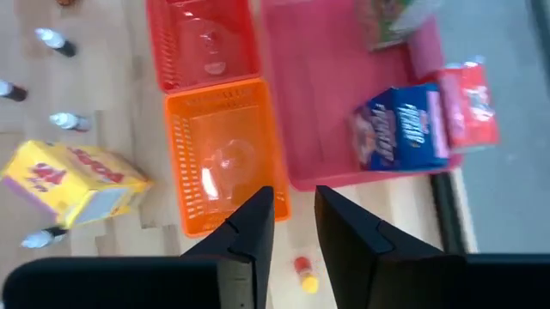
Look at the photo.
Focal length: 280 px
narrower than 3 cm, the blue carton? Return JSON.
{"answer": false}
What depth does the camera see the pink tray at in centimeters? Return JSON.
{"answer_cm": 35.8}
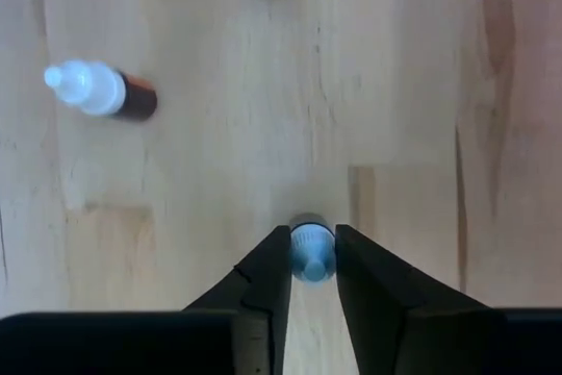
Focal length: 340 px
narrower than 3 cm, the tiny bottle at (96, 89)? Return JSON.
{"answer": true}
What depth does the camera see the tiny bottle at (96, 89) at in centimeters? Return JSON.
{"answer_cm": 11.5}
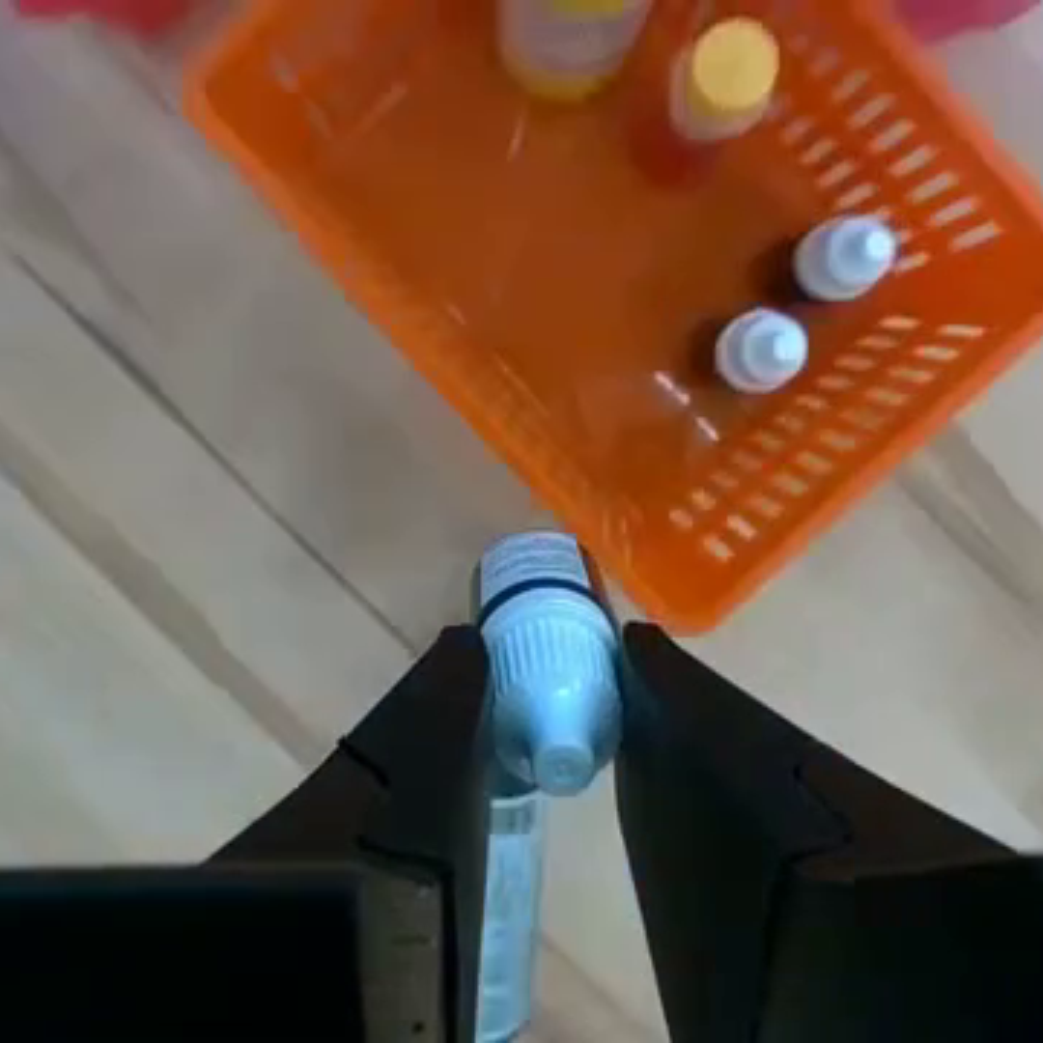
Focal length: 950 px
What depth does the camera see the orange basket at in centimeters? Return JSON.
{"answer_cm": 24.1}
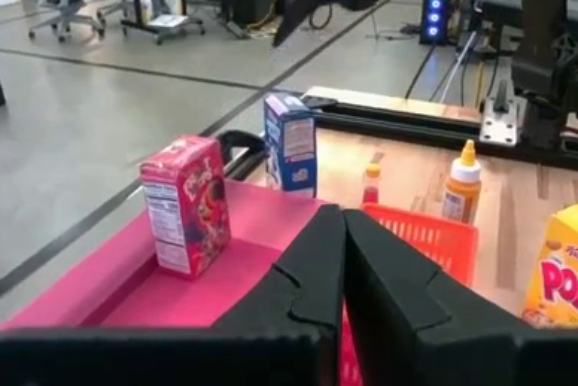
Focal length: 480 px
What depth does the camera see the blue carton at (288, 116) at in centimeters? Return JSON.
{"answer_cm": 52.5}
